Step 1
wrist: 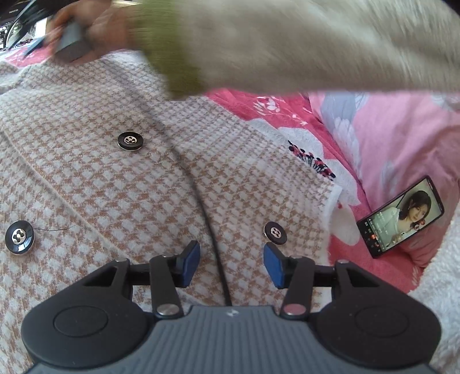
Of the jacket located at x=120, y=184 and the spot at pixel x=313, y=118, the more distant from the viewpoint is the spot at pixel x=313, y=118.
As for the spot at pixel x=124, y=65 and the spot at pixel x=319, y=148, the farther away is the spot at pixel x=319, y=148.
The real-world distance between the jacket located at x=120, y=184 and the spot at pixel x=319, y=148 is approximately 369 mm.
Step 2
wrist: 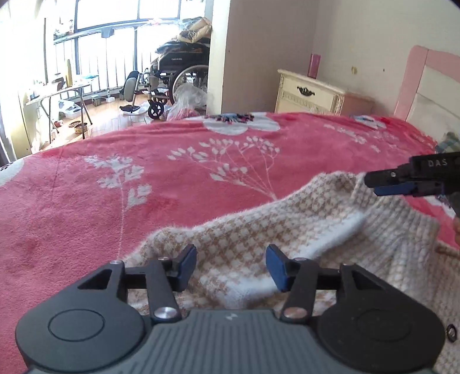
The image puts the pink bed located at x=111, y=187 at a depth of 286 mm.
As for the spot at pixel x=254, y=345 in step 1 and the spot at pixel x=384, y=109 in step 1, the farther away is the spot at pixel x=384, y=109 in step 1.
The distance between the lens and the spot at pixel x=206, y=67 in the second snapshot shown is 1546 mm.
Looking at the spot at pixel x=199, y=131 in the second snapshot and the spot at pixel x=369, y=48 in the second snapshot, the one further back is the spot at pixel x=369, y=48 in the second snapshot.
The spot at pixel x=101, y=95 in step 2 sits 2338 mm from the camera.
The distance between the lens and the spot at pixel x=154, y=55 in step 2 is 1673 mm.
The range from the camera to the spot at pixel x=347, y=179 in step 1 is 370 mm.
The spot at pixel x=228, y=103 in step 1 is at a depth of 360 mm.
